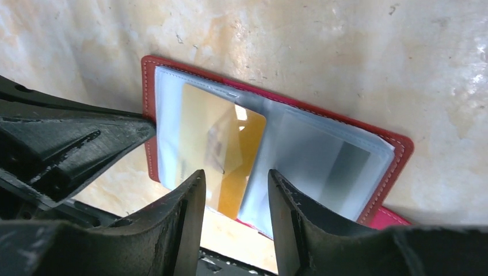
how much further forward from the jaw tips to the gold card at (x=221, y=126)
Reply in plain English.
The forward offset of the gold card at (x=221, y=126) from the gripper's fingertips along the tool axis is 2.2 centimeters.
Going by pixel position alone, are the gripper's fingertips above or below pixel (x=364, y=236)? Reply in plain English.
The gripper's fingertips appear above pixel (x=364, y=236) in the frame.
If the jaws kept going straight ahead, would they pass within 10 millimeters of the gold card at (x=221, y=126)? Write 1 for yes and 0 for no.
0
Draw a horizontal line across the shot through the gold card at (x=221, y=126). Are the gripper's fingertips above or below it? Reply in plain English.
The gripper's fingertips appear below the gold card at (x=221, y=126) in the shot.
